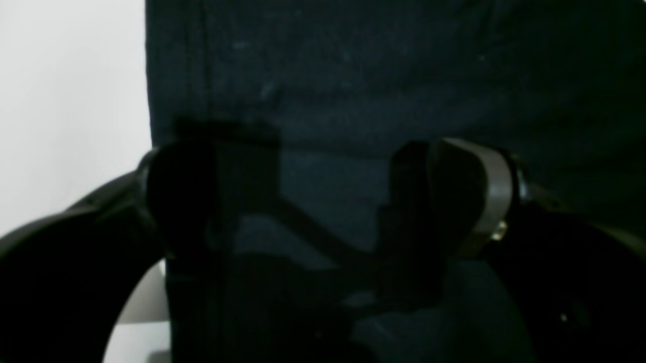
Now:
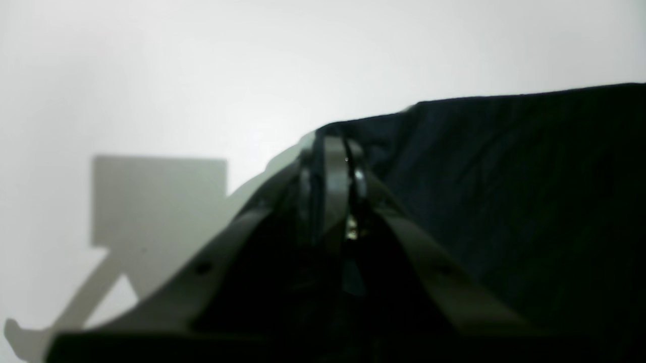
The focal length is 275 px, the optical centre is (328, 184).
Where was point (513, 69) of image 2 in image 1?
out of view
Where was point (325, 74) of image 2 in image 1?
out of view
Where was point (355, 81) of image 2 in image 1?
out of view
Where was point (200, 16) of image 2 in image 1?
out of view
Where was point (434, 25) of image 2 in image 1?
out of view
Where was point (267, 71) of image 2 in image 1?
out of view
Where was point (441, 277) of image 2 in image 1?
on the gripper
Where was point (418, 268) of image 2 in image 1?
on the gripper
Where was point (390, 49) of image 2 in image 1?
out of view
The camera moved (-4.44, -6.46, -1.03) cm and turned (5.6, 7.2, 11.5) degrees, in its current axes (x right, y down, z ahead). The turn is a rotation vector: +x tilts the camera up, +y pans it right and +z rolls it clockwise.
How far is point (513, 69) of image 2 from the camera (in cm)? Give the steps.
Match in image 1: out of view, so can't triangulate
Estimated depth ≈ 15.5 cm
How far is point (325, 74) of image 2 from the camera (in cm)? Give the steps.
Match in image 1: out of view, so can't triangulate
Estimated depth ≈ 12.7 cm
